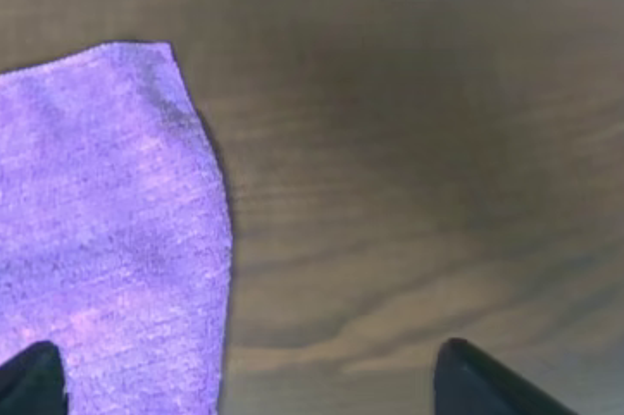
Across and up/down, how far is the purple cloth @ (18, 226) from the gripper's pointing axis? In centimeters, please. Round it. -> Move the gripper 10 centimeters to the left and 5 centimeters down.
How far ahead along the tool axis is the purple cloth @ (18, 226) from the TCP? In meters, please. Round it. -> 0.15 meters ahead.
